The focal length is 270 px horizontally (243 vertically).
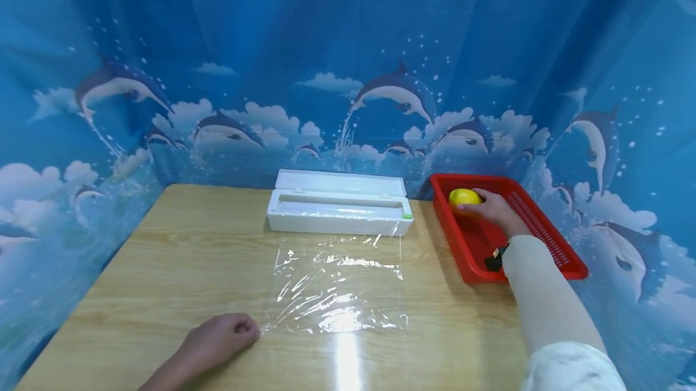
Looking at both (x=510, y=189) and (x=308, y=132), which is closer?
(x=308, y=132)

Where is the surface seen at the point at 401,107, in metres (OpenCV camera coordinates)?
(0.120, -0.217, 0.601)

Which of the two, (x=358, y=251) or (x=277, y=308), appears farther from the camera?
(x=358, y=251)

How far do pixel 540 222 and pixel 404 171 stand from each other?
0.377 meters

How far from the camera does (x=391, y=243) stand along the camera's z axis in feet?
2.169

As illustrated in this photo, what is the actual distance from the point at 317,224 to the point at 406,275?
24.4cm

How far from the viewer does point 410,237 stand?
2.323ft

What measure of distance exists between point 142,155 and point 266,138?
0.278 metres

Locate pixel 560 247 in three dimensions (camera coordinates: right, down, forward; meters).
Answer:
(0.496, 0.133, 0.618)

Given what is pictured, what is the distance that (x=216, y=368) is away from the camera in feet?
1.424

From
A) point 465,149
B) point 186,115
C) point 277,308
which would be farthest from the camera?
point 465,149

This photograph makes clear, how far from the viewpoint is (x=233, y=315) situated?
0.449 meters

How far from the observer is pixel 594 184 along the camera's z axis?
0.516 meters

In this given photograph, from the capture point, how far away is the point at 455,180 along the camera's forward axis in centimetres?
73.7

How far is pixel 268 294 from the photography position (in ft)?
1.793

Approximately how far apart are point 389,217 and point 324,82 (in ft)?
1.187

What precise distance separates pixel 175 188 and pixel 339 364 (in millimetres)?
629

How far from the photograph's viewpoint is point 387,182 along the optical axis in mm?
726

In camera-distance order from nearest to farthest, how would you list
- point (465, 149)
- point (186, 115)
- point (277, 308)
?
point (277, 308), point (186, 115), point (465, 149)

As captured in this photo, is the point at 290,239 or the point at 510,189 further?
the point at 510,189

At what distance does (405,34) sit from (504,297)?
0.635 meters

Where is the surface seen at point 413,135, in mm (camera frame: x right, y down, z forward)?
(159, -160, 654)

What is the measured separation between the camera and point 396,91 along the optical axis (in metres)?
0.576
